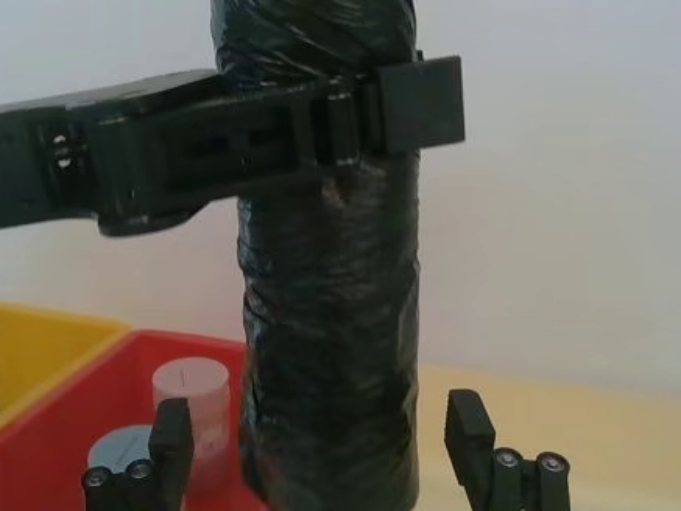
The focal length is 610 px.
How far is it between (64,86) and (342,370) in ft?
1.565

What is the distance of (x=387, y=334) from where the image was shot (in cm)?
14.2

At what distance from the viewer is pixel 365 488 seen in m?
0.150

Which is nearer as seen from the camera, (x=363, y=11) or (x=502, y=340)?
(x=363, y=11)

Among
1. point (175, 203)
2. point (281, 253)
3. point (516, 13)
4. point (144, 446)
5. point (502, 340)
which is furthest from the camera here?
point (502, 340)

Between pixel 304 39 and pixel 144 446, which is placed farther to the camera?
pixel 144 446

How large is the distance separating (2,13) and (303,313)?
51.4cm

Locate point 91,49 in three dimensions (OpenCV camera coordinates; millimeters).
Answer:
(-208, -172, 498)

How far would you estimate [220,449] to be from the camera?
38.9 centimetres

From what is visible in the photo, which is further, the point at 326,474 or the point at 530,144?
the point at 530,144

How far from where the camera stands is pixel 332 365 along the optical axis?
140 millimetres

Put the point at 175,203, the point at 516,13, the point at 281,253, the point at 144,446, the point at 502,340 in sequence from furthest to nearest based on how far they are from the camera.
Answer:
1. the point at 502,340
2. the point at 516,13
3. the point at 144,446
4. the point at 281,253
5. the point at 175,203

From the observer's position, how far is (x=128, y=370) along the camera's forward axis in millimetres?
462

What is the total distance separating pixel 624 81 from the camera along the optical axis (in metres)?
0.407

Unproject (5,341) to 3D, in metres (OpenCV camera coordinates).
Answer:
(-0.293, 0.076, 0.509)

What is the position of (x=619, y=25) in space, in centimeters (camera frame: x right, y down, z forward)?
(17.1, -14.1, 39.3)

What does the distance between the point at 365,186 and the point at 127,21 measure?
433 mm

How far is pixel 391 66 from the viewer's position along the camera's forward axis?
0.124 meters

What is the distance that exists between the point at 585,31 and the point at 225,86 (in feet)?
1.119

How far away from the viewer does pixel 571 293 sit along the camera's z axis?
1.532 feet

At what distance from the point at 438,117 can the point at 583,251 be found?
14.32 inches

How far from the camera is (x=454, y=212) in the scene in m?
0.469

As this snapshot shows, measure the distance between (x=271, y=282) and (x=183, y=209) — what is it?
0.109ft
